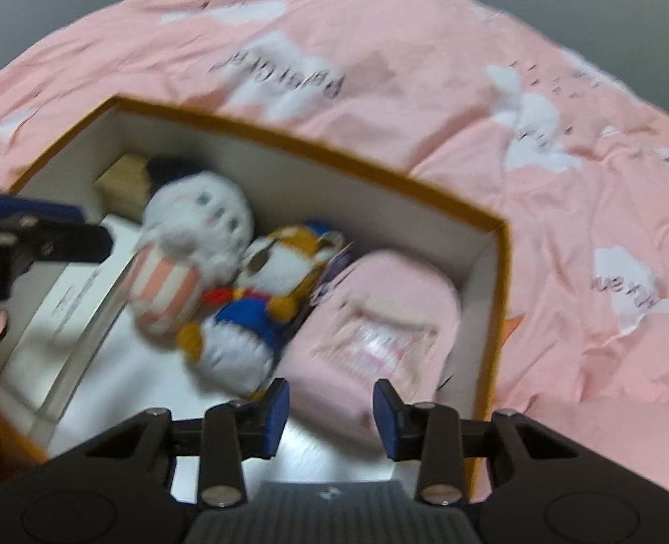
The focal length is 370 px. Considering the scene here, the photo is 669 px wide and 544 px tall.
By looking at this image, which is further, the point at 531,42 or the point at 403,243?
the point at 531,42

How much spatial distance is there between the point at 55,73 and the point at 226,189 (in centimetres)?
38.4

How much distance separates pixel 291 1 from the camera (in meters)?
0.47

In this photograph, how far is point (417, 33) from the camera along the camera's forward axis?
1.222 feet

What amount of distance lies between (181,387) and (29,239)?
0.16 m

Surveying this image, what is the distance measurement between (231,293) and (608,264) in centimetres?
38.5

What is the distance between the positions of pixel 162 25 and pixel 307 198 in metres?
0.40

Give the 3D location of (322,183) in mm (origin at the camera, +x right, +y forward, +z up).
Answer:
(-8, 238, 57)

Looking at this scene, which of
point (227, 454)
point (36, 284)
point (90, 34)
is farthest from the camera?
point (90, 34)

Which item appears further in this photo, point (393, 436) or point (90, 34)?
point (90, 34)

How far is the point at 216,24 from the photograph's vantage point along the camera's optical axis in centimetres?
42.5

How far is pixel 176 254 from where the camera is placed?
0.736ft

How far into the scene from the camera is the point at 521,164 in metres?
0.39

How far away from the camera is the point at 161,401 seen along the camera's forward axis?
0.23 meters

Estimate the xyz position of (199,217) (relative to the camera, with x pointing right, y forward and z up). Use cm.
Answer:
(-8.6, 22.9, 3.6)

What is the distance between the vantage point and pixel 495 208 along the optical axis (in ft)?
1.06

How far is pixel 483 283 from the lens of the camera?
216mm

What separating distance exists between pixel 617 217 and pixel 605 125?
0.818ft

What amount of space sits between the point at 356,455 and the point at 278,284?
124 millimetres

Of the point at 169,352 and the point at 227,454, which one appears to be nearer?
the point at 227,454

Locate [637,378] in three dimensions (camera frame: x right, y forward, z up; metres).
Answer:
(0.270, 0.241, -0.088)

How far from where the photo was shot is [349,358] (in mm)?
209

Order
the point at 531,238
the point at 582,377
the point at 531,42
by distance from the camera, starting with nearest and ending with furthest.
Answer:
the point at 582,377, the point at 531,238, the point at 531,42
